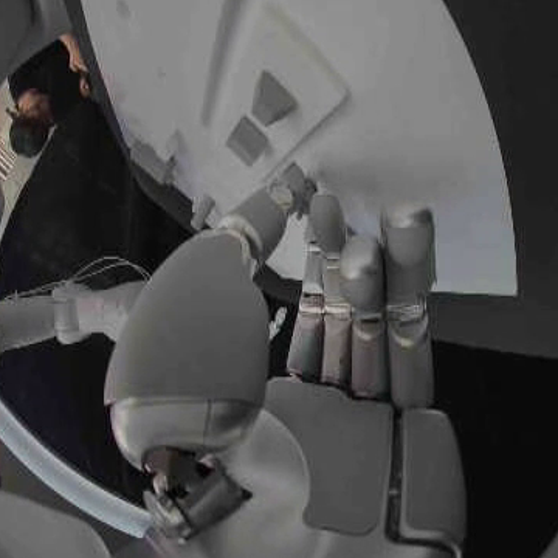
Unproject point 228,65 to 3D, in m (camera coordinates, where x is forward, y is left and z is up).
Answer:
(0.097, 0.030, 0.101)

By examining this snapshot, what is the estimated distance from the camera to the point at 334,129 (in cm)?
10.3

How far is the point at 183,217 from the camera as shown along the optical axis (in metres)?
0.531

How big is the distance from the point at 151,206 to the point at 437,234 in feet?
4.660

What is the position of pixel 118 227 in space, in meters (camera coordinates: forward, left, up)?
(1.072, 1.005, 0.243)

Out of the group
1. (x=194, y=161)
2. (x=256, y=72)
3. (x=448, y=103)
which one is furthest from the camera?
(x=194, y=161)

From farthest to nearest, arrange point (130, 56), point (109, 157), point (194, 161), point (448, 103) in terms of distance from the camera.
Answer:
point (109, 157), point (194, 161), point (130, 56), point (448, 103)

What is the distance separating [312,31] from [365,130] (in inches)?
1.89

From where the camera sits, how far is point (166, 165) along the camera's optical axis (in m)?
0.236

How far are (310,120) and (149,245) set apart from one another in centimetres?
138.4

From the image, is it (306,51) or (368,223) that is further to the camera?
(368,223)

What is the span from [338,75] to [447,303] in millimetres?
205

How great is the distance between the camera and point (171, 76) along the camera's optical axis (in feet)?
0.364

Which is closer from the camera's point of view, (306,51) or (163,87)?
(306,51)

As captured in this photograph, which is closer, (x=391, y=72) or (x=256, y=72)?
(x=391, y=72)

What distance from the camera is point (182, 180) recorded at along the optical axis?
28.6 cm

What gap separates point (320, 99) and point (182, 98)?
112 millimetres

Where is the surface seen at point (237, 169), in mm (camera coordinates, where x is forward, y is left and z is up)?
(177, 38, 79)

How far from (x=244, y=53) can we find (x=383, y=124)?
0.253 feet

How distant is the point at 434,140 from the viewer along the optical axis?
0.074 metres

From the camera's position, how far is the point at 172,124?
17.0cm

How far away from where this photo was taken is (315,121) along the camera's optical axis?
94 millimetres

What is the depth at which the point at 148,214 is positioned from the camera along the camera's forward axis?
1.161 meters
